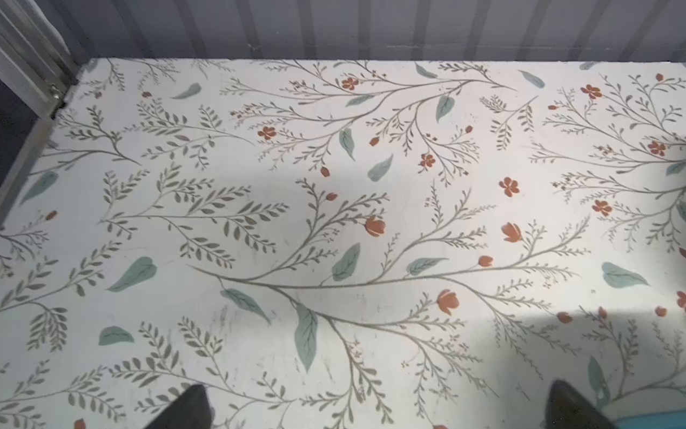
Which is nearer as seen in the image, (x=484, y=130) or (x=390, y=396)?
(x=390, y=396)

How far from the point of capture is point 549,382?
22.5cm

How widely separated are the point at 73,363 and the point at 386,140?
10.38 inches

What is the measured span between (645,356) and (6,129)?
56.3 centimetres

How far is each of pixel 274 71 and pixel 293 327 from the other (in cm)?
23.3

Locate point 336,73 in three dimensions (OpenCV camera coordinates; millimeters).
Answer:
(-5, -132, 356)

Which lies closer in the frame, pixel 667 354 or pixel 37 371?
pixel 667 354

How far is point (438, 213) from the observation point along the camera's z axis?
28.2 cm

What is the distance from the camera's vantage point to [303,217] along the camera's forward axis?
11.30 inches

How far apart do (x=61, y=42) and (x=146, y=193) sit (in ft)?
0.69

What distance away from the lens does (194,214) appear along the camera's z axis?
0.29 meters

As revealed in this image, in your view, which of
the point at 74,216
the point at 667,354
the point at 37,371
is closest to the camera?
the point at 667,354

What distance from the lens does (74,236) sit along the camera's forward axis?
290 mm

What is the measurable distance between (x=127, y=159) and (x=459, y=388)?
1.005 feet

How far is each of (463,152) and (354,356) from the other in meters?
0.18

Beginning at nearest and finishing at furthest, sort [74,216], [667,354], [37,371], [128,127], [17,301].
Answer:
[667,354] < [37,371] < [17,301] < [74,216] < [128,127]

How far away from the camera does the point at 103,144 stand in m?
0.33

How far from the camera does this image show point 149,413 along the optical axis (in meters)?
0.23

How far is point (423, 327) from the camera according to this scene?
24.5 centimetres

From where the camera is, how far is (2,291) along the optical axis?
27.3 centimetres

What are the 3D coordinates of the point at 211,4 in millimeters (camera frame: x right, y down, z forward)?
(-121, -184, 341)

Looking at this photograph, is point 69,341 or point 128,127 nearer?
point 69,341

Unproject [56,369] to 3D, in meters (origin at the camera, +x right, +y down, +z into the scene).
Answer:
(-0.177, 0.089, 0.248)
